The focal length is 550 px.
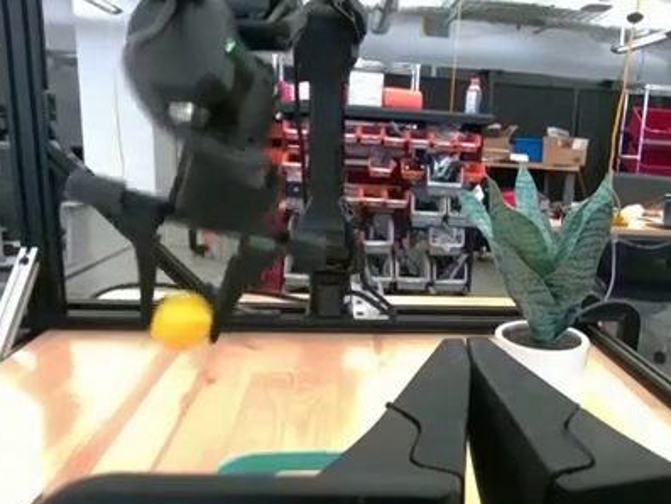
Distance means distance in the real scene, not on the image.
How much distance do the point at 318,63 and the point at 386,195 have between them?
1742 mm

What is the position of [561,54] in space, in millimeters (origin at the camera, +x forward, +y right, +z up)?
(4745, 2048, 1782)

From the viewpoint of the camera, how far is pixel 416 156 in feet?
7.637

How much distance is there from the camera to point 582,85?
4.518 m

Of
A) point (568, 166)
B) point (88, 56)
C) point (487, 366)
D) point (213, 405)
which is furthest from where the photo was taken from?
point (88, 56)

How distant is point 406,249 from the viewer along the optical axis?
95.15 inches

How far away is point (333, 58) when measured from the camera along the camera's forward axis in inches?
25.99

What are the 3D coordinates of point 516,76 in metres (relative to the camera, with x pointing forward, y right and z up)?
(4.580, 1.563, 1.509)

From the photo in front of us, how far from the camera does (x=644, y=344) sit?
2874 mm

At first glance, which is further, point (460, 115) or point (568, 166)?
point (568, 166)

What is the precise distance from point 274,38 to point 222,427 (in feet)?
1.096

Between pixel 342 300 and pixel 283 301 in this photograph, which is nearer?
pixel 342 300

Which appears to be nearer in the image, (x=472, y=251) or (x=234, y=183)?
(x=234, y=183)

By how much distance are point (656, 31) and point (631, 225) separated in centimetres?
320.4

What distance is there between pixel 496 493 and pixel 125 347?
0.688 meters

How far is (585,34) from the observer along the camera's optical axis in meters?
4.708

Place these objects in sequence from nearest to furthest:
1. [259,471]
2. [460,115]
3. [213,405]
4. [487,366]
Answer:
[487,366]
[259,471]
[213,405]
[460,115]

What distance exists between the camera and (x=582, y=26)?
4698 millimetres

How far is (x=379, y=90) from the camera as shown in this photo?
2371 mm

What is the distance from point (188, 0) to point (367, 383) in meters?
0.406

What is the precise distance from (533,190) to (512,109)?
4448 millimetres

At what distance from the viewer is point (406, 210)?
2359mm

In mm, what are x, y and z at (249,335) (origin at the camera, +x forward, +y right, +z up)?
(741, -110, -111)
